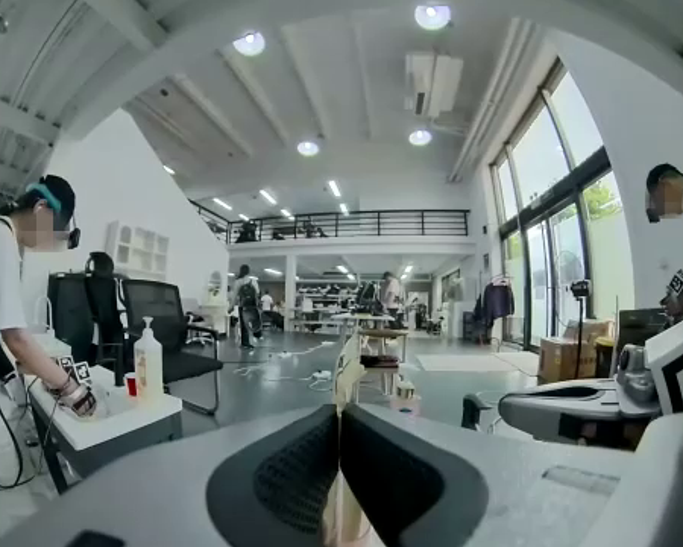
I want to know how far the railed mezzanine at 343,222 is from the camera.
6.53 metres, roughly.
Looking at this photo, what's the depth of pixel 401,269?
Roughly 6.57 metres.
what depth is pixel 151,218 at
Close to 2.95 metres.
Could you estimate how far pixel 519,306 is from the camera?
3.91 metres.
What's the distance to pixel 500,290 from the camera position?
The camera is 4.05 metres from pixel 500,290.
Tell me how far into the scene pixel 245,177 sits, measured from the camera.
The depth is 6.63 metres.
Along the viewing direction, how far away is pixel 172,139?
It's roughly 5.24 metres from the lens.
